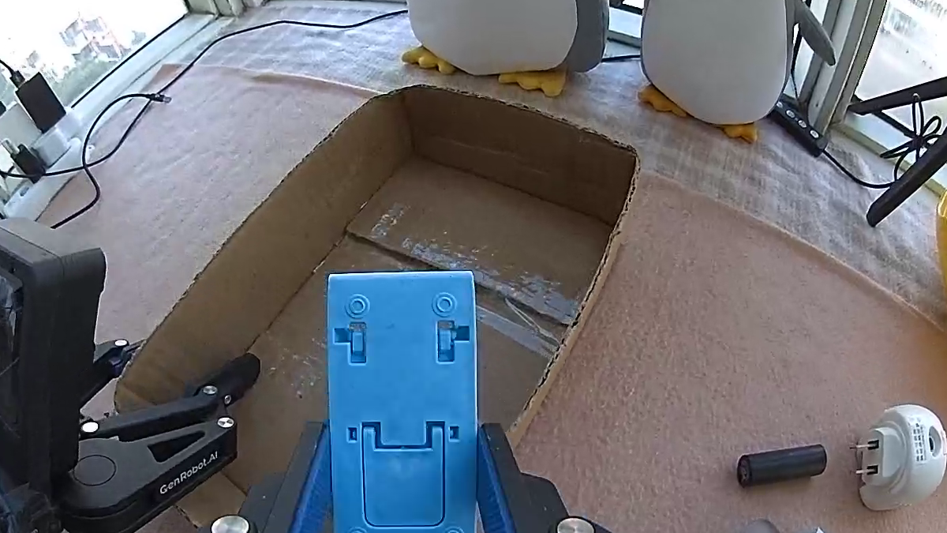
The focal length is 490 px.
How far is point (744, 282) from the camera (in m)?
0.244
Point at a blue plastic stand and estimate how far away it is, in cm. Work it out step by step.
Pixel: (401, 330)
Edge pixels: (328, 422), (476, 419)
Size in the image = sqrt((476 - 328)^2 + (422 - 419)^2) = 148 px
Real size: about 3.5 cm
Depth = focal length * real size / size in the image = 490 * 3.5 / 148 = 11.6 cm
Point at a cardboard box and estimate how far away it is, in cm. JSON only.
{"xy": [432, 177], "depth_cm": 32.1}
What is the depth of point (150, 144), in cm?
43.8
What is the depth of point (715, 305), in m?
0.242
